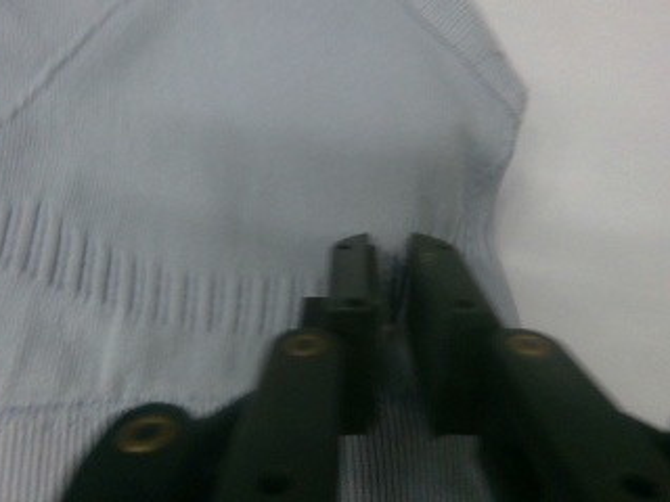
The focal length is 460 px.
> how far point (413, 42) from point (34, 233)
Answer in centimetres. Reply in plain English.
The vector from point (413, 42) to point (34, 233) has a length of 13.5 centimetres.
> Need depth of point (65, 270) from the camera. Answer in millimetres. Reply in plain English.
The camera sees point (65, 270) at a depth of 123 millimetres.
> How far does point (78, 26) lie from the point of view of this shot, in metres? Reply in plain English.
Measured from the camera, point (78, 26) is 0.167 metres away.
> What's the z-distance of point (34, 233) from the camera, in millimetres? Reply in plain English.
The range from the camera to point (34, 233) is 129 millimetres.
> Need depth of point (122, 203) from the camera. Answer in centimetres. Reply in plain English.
From where the picture was taken, point (122, 203) is about 13.7 centimetres away.
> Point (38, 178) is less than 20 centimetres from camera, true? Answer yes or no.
Yes
